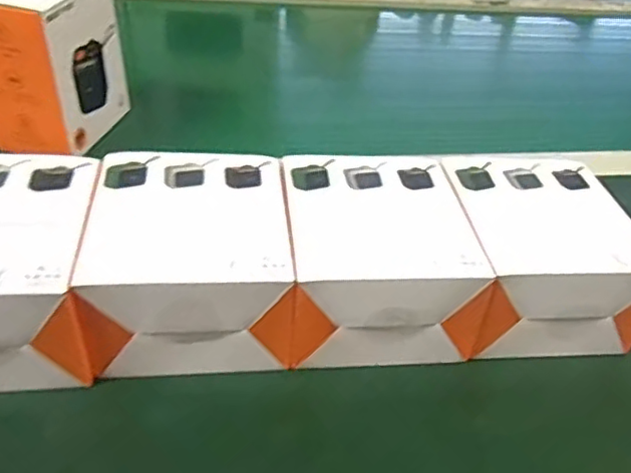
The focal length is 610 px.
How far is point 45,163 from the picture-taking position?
0.34 m

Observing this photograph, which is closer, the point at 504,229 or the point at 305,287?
the point at 305,287

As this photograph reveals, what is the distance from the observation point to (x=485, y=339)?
0.32 metres

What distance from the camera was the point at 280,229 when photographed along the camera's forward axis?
0.31 metres

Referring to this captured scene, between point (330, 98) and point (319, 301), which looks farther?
point (330, 98)

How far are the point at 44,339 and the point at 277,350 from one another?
0.355 ft

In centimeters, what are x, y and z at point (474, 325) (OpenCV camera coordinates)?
(8.3, 4.7, 31.3)

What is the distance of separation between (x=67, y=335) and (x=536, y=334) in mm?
238

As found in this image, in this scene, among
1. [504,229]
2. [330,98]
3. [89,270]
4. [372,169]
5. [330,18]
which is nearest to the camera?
[89,270]

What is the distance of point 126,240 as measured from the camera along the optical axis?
11.65 inches

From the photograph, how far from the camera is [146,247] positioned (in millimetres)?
292

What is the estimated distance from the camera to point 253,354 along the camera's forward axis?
0.31m

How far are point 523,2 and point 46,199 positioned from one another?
0.77 m

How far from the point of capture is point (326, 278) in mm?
286

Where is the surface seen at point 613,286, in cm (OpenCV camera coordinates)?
(15.4, 2.6, 30.6)

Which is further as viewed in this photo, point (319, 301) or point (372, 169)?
point (372, 169)

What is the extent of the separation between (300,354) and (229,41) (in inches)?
24.64

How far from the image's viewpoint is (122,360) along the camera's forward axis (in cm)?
30.2

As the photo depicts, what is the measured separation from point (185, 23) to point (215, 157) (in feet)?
1.70

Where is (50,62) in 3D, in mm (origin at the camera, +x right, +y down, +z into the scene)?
(-176, -115, 429)

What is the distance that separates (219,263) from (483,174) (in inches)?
6.88

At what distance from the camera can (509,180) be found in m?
0.36

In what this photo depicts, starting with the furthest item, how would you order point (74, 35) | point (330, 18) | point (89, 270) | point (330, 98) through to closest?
1. point (330, 98)
2. point (330, 18)
3. point (74, 35)
4. point (89, 270)
